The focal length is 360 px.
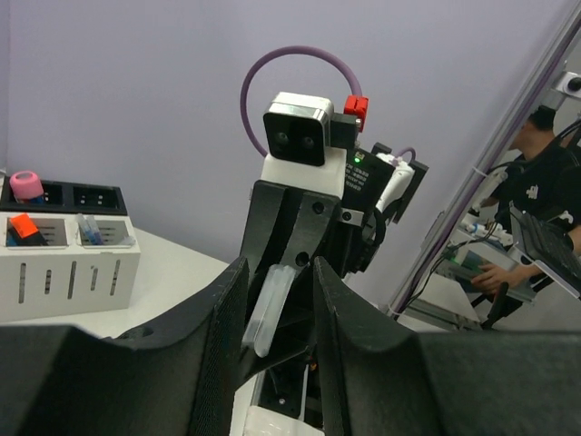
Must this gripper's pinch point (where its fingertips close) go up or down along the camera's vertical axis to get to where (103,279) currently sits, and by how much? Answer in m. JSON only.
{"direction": "down", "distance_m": 0.071}

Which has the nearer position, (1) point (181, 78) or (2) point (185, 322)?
(2) point (185, 322)

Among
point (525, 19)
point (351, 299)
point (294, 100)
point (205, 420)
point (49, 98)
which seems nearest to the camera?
point (205, 420)

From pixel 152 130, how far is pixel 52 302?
0.42 m

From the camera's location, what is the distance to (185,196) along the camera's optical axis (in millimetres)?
857

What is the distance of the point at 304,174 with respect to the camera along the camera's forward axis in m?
0.24

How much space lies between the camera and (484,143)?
28.66 inches

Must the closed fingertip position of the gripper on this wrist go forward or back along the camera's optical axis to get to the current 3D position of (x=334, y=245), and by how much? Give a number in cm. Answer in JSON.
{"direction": "forward", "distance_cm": 9.3}

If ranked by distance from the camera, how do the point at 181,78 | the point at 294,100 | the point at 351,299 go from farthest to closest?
the point at 181,78, the point at 294,100, the point at 351,299

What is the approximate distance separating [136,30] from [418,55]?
1.878 ft

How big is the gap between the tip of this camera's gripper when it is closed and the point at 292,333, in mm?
96

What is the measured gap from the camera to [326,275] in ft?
0.38

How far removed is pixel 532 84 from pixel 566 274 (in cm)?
35.2

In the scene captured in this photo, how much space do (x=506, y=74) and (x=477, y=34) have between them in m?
0.10

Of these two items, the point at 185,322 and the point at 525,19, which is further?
the point at 525,19

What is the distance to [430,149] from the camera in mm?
747

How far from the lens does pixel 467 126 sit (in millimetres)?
720

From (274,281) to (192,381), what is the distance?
140 mm

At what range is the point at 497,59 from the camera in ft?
2.19

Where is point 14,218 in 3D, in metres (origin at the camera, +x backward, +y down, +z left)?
(-0.524, -0.004, 0.422)

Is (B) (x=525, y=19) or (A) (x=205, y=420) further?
(B) (x=525, y=19)

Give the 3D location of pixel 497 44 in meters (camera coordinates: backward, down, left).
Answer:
(-0.657, -0.330, -0.379)

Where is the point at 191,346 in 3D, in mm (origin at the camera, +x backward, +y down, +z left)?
(-65, 23, 19)

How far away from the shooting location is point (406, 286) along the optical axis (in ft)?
2.82

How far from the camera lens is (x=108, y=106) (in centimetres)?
79.3

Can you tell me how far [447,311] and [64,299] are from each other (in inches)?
37.90

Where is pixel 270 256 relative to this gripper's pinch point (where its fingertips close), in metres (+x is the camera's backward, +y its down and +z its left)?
(-0.073, -0.002, 0.007)
